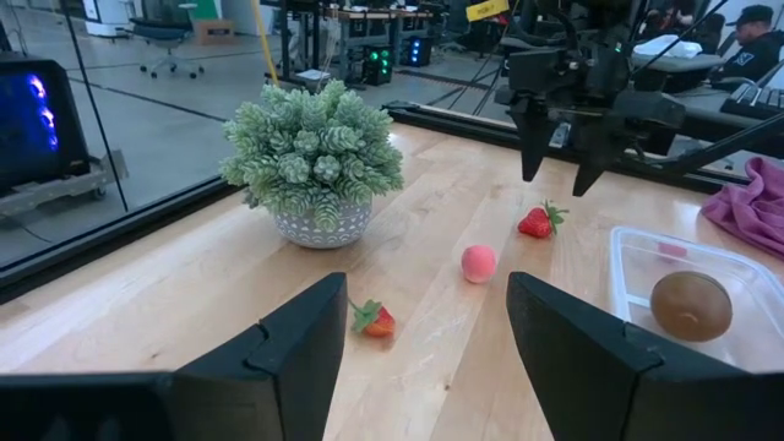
How would the fingertips need to move, in mm along the camera axes x right, y down, z forward, to reach the spiky green ball plant? Give x, y, z.
(-71, -69, 198)

To reach the pink-red ball, what x, y, z offset in mm should be added to the fingertip position? Axes are the camera's: x right, y down, z forward.
(62, 14, 233)

